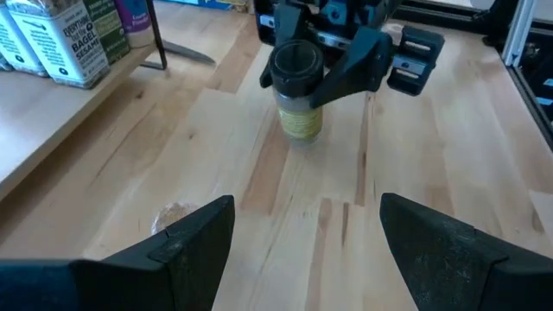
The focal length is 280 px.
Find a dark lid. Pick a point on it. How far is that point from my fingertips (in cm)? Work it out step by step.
Where the fingertips would meet: at (304, 207), depth ≈ 11.0 cm
Dark lid: at (296, 56), depth ≈ 21.1 cm
Ahead = object depth - fingertip depth = 21.1 - 11.0 = 10.1 cm
Right of the fingertips ≈ 0.4 cm
Down from the fingertips ≈ -9.6 cm
Straight-line distance = √(ahead² + right² + down²) = √(10.1² + 0.4² + (-9.6)²) = 13.9 cm
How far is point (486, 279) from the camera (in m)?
0.058
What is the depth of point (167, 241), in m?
0.067
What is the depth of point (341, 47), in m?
0.258
